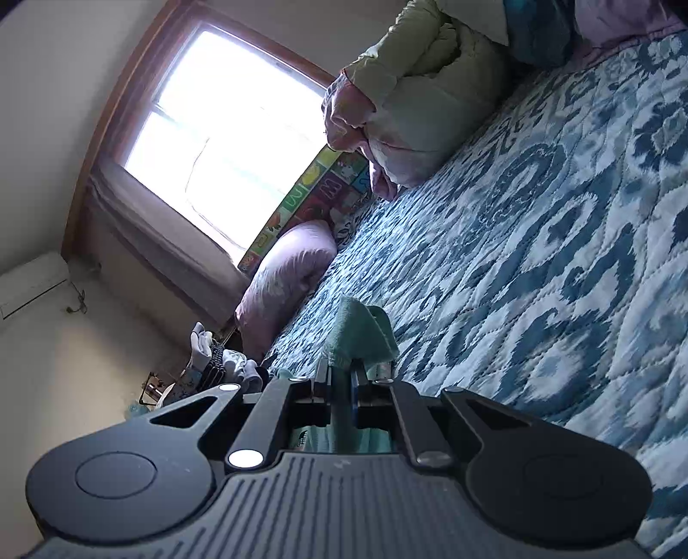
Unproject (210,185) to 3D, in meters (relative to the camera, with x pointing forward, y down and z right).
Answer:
(1.877, -0.682, -0.844)

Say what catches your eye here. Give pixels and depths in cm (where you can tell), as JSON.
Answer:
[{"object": "bedspread", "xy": [538, 257], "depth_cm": 22.3}, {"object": "window", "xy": [222, 137]}, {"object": "garment", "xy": [360, 330], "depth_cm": 12.3}, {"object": "purple pillow", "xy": [283, 275], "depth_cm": 139.0}]

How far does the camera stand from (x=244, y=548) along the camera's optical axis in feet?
0.116

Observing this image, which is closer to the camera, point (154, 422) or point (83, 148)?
point (154, 422)

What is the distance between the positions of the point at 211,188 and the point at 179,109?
64.1 cm

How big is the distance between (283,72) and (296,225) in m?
0.962

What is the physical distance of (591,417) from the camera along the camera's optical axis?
0.355 ft

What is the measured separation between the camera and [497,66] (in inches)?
22.85

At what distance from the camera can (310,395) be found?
94 mm

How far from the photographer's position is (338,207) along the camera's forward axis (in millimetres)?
1809

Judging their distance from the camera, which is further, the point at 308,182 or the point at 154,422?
the point at 308,182

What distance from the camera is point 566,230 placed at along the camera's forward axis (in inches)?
8.08

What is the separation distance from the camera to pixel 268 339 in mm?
1476

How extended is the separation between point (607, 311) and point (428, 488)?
0.518 feet

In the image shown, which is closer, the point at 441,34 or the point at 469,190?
the point at 469,190

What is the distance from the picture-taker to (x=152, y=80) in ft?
5.117

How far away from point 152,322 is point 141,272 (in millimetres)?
456

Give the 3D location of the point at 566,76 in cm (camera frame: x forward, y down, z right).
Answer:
(34.7, -36.4, 38.5)
